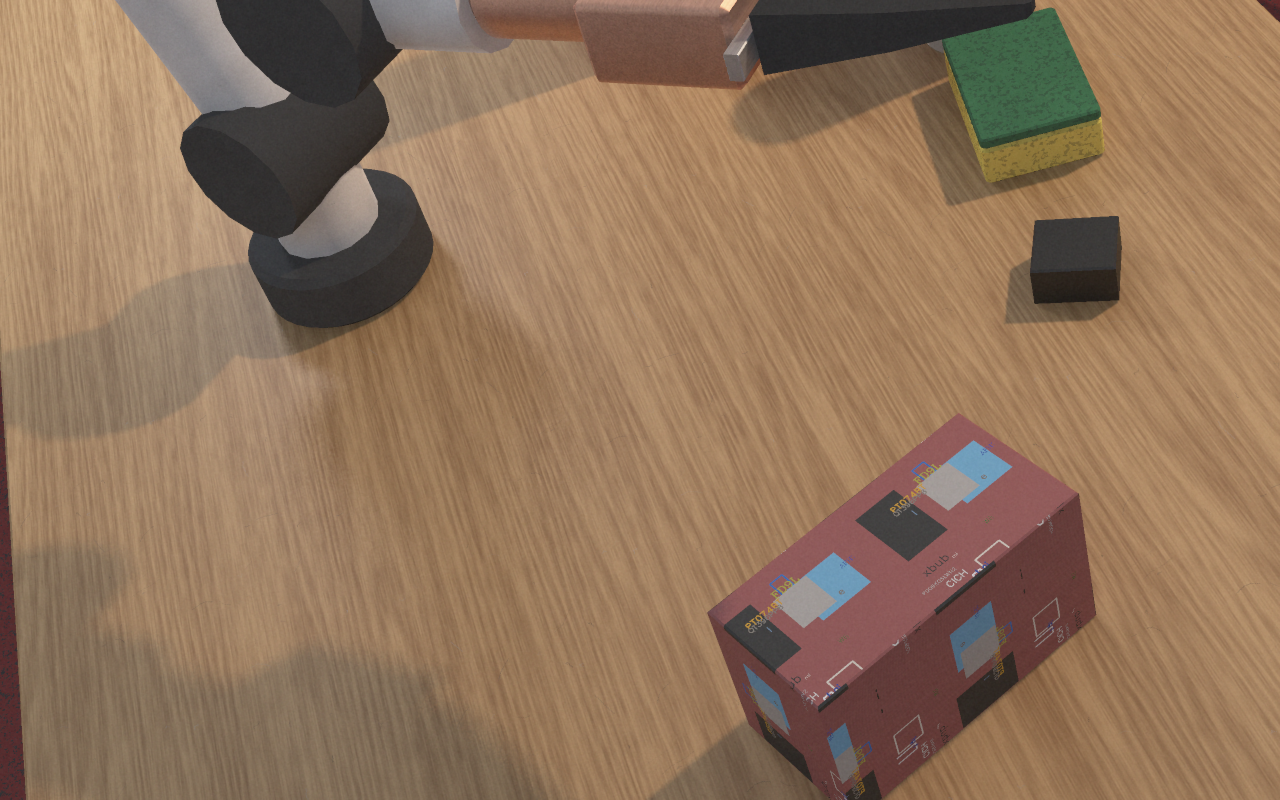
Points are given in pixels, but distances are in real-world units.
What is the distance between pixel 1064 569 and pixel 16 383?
0.59 meters

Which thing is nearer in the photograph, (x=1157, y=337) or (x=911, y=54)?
(x=1157, y=337)

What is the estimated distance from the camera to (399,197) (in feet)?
3.31

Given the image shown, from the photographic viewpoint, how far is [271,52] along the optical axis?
76.6cm

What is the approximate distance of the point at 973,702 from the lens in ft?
2.42

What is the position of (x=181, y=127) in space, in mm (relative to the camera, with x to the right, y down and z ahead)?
(-278, -165, 1171)

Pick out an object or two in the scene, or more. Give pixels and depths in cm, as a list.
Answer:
- sponge (1023,96): 94.6 cm
- box (907,611): 69.2 cm

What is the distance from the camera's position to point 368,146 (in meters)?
0.98

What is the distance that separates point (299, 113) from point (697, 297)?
0.21 meters

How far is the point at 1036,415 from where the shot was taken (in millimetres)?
841

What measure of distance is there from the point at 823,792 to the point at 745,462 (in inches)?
7.04

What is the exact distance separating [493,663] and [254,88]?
30.6cm

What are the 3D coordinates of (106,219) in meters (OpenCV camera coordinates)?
(-0.310, -0.105, 1.124)

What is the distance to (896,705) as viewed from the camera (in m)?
0.70

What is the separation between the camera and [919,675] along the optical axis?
703 millimetres

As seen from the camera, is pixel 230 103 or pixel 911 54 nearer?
pixel 230 103

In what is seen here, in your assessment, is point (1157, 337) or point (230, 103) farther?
point (230, 103)

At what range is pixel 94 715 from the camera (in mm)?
860
